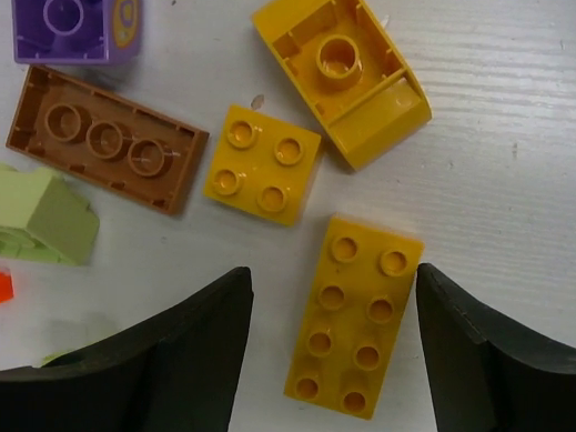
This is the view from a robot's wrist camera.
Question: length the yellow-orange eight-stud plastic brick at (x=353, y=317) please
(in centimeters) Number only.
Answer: 6

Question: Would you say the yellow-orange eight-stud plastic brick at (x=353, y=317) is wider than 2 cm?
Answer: yes

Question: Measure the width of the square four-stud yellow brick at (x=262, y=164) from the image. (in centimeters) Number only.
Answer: 3

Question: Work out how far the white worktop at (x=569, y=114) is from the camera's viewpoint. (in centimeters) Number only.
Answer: 15

